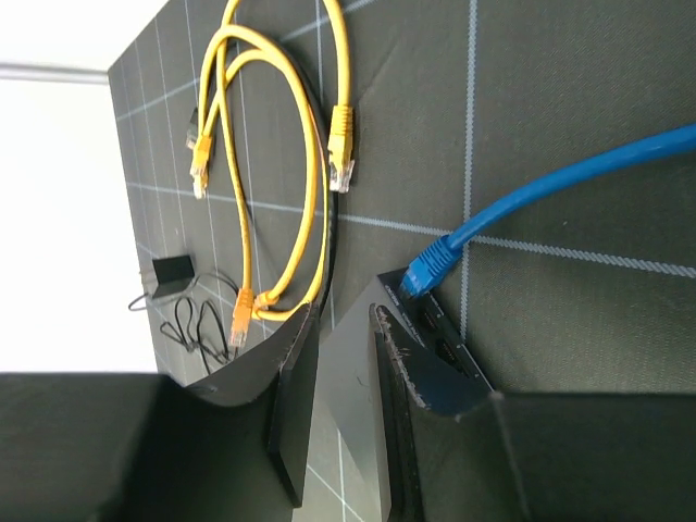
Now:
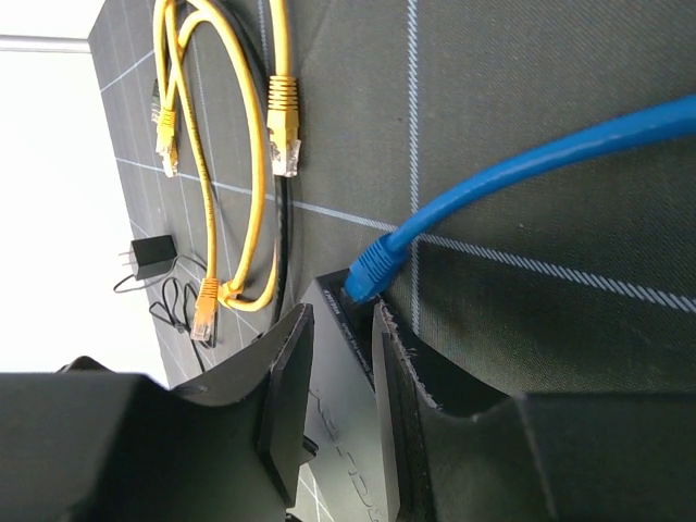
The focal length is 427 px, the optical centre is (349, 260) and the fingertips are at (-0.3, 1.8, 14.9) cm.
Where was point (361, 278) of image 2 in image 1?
[420, 273]
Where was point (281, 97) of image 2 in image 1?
[342, 124]
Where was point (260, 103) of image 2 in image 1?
[317, 130]
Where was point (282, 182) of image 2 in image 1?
[334, 197]
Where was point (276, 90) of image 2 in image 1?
[338, 118]
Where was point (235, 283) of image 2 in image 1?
[274, 292]
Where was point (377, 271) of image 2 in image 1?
[437, 266]
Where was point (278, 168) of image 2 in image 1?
[334, 184]
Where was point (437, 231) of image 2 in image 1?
[489, 232]
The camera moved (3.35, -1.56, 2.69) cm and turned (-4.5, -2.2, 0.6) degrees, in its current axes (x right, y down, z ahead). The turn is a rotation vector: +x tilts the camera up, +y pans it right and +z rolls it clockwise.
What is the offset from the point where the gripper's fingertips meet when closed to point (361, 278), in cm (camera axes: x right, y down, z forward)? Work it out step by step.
Same point in image 1: (420, 273)
Lens distortion: small
Without the rotation = (420, 273) rotated by (4.5, 2.2, -0.6) degrees = (437, 239)
Disparity in x = 437 − 361 = 76 px
Pixels from centre = 437 − 349 = 88 px
Depth = (focal length × move right − pixels from centre × move ahead) / disparity = (427 × 3.35 − 88 × 2.69) / 76 = (1430.45 − 236.72) / 76 = 1193.73 / 76 = 15.7 cm
Right of the camera = (x − centre x) × depth / focal length = (361 − 349) × 15.7 / 427 = 0.4 cm
Down from the camera = (y − centre y) × depth / focal length = (278 − 260) × 15.7 / 427 = 0.7 cm
From the fingertips = (right, down, depth) − fingertips = (0.4, 0.7, 15.7) − (-0.3, 1.8, 14.9) = (0.7, -1.1, 0.8) cm
Is that point where the fingertips would close? maybe
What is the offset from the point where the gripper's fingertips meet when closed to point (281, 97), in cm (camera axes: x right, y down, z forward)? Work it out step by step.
Same point in image 1: (342, 124)
Lens distortion: small
Without the rotation = (342, 124) rotated by (4.5, 2.2, -0.6) degrees = (357, 86)
Disparity in x = 357 − 281 = 76 px
Pixels from centre = 357 − 349 = 8 px
Depth = (focal length × move right − pixels from centre × move ahead) / disparity = (427 × 3.35 − 8 × 2.69) / 76 = (1430.45 − 21.52) / 76 = 1408.93 / 76 = 18.5 cm
Right of the camera = (x − centre x) × depth / focal length = (281 − 349) × 18.5 / 427 = -2.9 cm
Down from the camera = (y − centre y) × depth / focal length = (97 − 260) × 18.5 / 427 = -7.1 cm
From the fingertips = (right, down, depth) − fingertips = (-2.9, -7.1, 18.5) − (-0.3, 1.8, 14.9) = (-2.6, -8.9, 3.6) cm
Is that point where the fingertips would close? no
